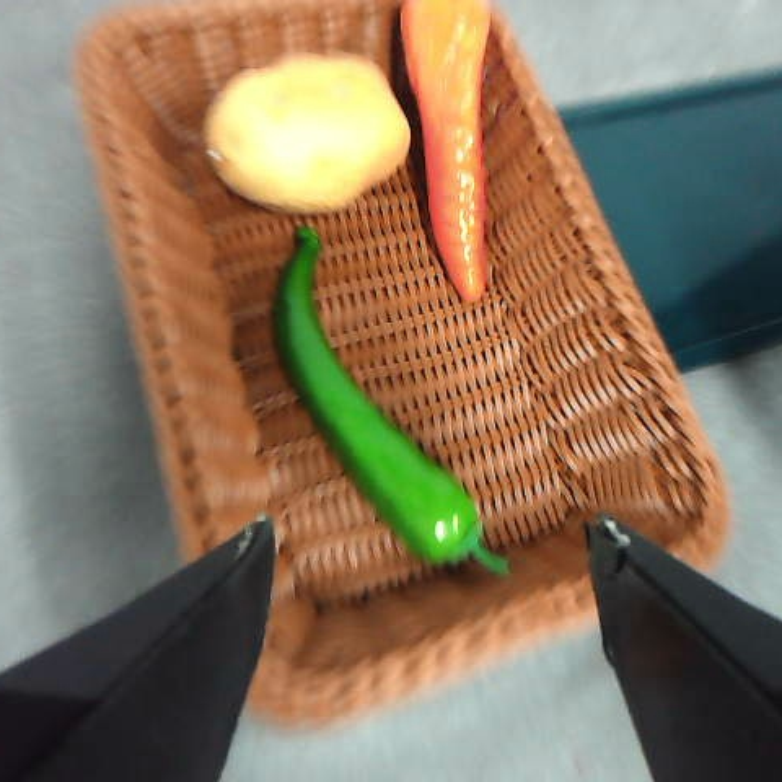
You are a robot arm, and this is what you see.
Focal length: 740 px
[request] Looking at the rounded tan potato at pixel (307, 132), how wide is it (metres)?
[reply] 0.083
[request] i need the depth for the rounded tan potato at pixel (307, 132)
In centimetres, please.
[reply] 30.2
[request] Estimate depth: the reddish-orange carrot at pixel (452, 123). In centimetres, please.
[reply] 33.1
